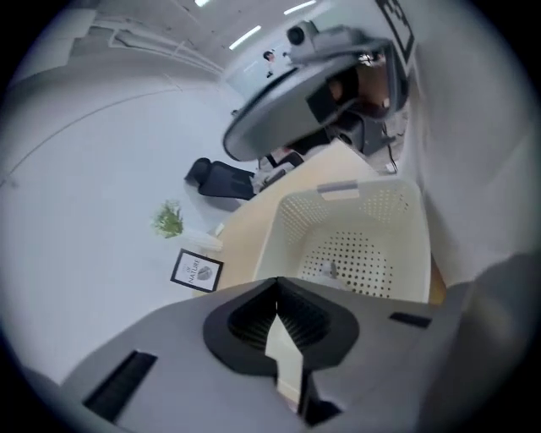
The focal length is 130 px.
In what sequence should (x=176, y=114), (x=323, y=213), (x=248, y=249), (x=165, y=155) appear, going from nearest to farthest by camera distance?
(x=323, y=213)
(x=248, y=249)
(x=165, y=155)
(x=176, y=114)

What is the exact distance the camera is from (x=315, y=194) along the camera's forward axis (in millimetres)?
251

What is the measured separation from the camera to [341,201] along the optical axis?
9.40 inches

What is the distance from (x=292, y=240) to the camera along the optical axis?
1.046ft

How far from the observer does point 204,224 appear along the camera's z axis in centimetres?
95.0

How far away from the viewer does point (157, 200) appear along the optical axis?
0.686 metres

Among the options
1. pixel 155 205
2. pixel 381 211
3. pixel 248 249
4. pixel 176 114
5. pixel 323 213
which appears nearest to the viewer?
pixel 381 211

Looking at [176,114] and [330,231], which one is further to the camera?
[176,114]

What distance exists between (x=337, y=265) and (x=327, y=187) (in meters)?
0.189

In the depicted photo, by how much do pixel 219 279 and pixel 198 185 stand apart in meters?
0.841

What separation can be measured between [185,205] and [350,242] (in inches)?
41.11

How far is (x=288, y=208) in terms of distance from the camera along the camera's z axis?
29.6 centimetres

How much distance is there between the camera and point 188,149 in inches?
42.49

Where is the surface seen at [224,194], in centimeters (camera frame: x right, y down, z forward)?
(-42.0, -19.8, 108.3)

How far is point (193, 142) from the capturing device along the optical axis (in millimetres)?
1153

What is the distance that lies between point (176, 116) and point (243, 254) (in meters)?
1.718

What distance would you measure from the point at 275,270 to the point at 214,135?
195.2 centimetres

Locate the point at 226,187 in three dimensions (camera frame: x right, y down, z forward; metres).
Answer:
(-0.414, -0.269, 1.127)

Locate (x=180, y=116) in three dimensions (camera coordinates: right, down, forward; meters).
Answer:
(-1.085, -1.192, 1.088)

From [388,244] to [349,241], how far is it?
3.62 inches

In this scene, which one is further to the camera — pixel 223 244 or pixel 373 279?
pixel 223 244

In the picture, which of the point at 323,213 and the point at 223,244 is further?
the point at 223,244

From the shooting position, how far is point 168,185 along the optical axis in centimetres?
79.0
